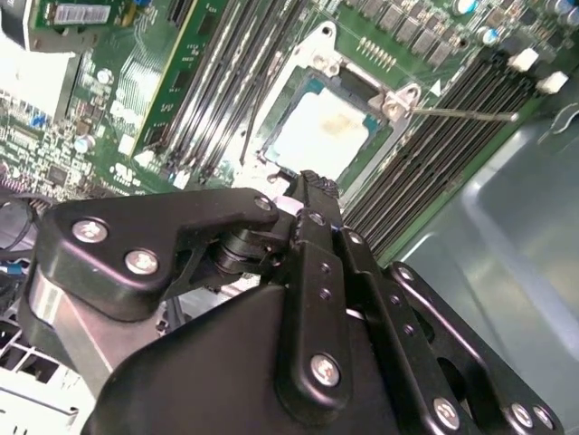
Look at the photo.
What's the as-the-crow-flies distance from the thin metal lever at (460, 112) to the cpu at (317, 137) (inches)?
Around 3.1 in.
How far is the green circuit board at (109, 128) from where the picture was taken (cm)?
Around 21.5 cm.
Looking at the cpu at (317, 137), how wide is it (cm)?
roughly 4.3 cm
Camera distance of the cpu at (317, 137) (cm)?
It's roughly 20.1 cm from the lens.
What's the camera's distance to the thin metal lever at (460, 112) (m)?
Depth: 0.194 m.
